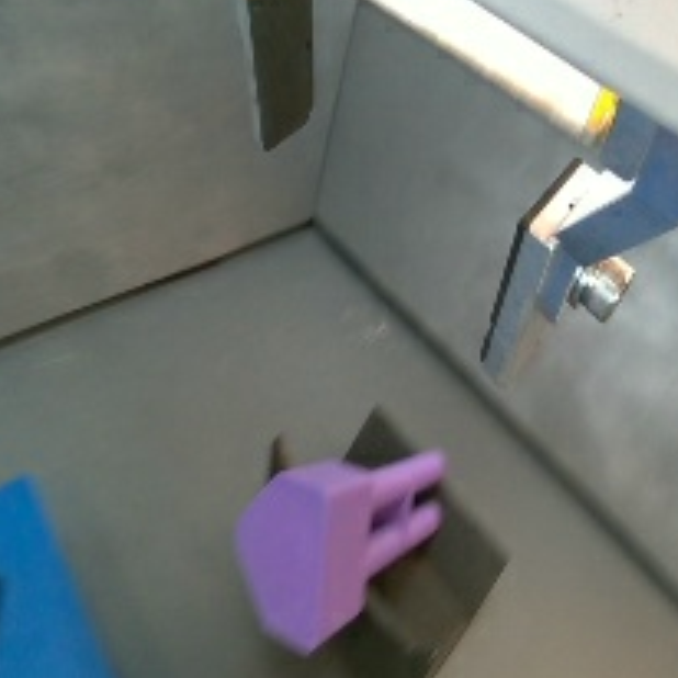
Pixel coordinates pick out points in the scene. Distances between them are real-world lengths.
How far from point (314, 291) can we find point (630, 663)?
1.113 feet

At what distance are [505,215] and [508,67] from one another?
0.589 feet

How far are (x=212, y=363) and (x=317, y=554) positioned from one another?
233mm

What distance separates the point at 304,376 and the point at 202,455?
104 millimetres

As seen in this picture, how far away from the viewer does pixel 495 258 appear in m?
0.482

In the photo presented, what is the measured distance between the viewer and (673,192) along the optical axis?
8.2 centimetres

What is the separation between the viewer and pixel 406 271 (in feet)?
1.678

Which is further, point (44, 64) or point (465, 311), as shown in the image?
point (465, 311)

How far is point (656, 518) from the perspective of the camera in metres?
0.391

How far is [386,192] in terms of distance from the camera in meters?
0.541

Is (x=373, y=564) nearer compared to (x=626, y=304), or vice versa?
(x=373, y=564)

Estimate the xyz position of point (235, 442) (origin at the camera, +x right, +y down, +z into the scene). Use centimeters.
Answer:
(-7.6, 5.7, 38.2)

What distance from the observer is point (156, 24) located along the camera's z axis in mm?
462

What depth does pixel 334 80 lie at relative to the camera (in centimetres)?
59.2

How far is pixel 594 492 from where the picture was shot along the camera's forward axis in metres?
0.410

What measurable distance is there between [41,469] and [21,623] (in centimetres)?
11.8

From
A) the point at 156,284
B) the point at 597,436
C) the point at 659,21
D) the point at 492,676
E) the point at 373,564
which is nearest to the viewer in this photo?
the point at 659,21

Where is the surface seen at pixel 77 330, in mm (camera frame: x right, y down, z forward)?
(-208, -5, 412)

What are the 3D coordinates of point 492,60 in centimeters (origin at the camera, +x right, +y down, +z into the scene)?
(18.0, -24.5, 59.3)

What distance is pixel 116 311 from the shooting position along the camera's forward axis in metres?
0.435

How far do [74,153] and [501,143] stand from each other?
15.29 inches

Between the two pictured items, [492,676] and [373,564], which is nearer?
[373,564]

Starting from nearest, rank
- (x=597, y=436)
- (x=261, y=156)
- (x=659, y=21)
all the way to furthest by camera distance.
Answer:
(x=659, y=21), (x=597, y=436), (x=261, y=156)
